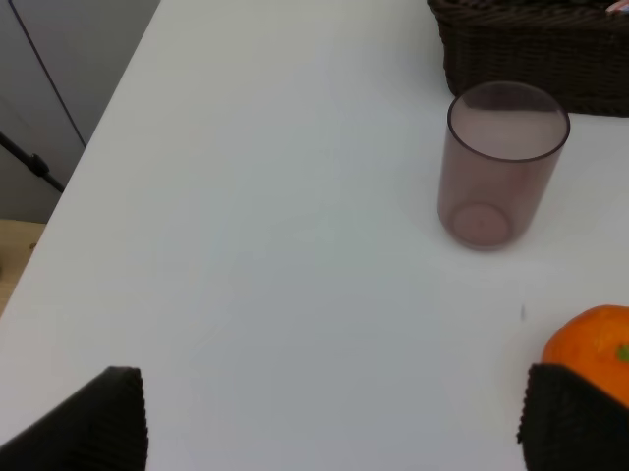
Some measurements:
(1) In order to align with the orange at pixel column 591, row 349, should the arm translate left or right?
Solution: right
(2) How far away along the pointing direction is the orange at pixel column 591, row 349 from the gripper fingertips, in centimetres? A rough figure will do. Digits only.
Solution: 17
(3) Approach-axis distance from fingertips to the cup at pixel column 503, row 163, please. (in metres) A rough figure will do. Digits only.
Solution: 0.22
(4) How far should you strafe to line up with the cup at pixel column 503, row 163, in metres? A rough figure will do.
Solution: 0.10 to the right
